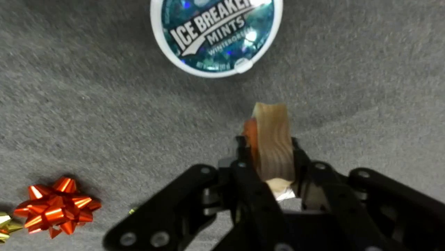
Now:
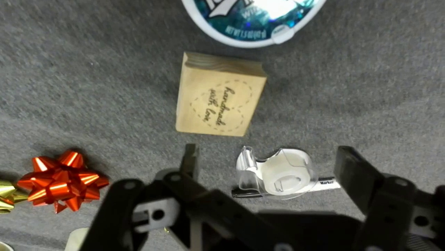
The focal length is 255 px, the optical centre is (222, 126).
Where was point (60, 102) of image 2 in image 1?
[54, 133]
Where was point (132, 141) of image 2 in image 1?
[122, 163]
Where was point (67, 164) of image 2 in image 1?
[61, 189]
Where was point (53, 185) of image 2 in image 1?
[48, 211]
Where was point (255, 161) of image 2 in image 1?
hidden
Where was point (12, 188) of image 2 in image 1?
[8, 218]
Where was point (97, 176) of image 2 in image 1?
[89, 199]
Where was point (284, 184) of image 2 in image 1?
hidden
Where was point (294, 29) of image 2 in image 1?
[252, 61]
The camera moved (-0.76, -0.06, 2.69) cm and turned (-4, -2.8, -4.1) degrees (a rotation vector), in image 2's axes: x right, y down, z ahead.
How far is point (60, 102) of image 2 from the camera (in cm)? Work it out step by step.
In image 1: (54, 133)
Lens distortion: small
Without the rotation = (54, 133) rotated by (4, 2.8, 4.1) degrees = (72, 104)
Disparity in x = 72 - 60 = 12 px
Pixels from centre = 72 - 222 = -150 px
Depth = (focal length × move right - pixels from centre × move ahead) / disparity = (255 × (-0.76) - (-150) × 2.69) / 12 = (-193.8 - (-403.5)) / 12 = 209.7 / 12 = 17.5 cm
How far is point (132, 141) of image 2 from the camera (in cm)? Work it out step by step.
In image 1: (122, 163)
Lens distortion: small
Without the rotation = (122, 163) rotated by (4, 2.8, 4.1) degrees = (135, 138)
Disparity in x = 135 - 132 = 3 px, too small to triangulate
Depth by eye ≈ 21.6 cm
